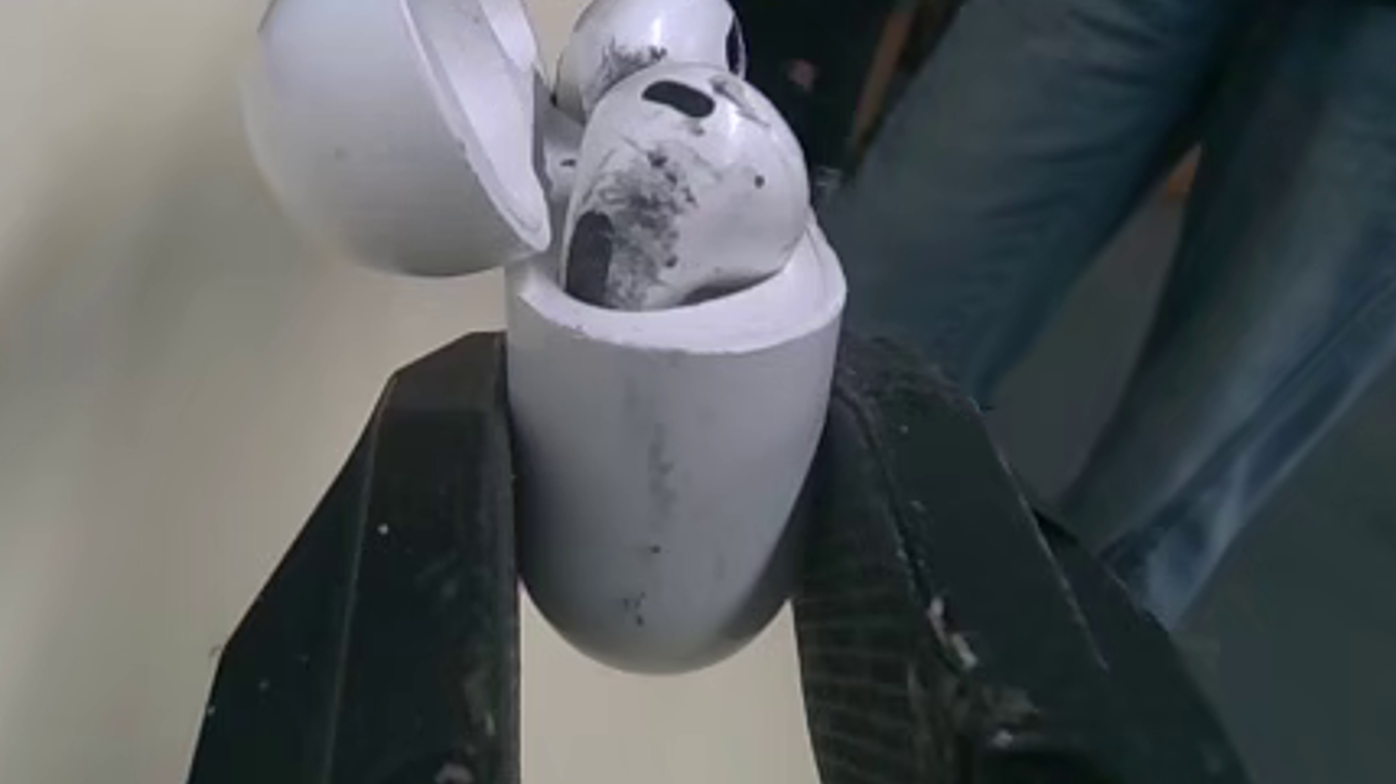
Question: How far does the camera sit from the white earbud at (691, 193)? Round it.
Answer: Approx. 7 cm.

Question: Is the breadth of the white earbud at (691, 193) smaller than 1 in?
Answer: Yes.

